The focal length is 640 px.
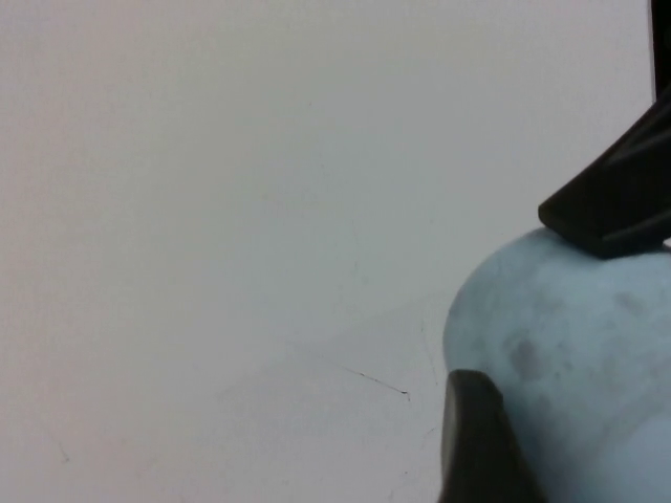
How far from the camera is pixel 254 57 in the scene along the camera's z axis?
32.8 cm

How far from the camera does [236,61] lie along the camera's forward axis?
12.88 inches

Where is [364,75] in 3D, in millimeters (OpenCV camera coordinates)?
(14, -96, 337)

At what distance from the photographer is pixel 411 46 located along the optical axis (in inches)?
13.37

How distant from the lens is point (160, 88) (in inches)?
12.70

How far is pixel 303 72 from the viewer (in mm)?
332

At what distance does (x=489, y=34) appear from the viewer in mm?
345

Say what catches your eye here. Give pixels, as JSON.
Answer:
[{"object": "cup", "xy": [566, 345]}]

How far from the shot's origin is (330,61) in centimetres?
33.4

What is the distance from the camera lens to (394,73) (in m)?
0.34
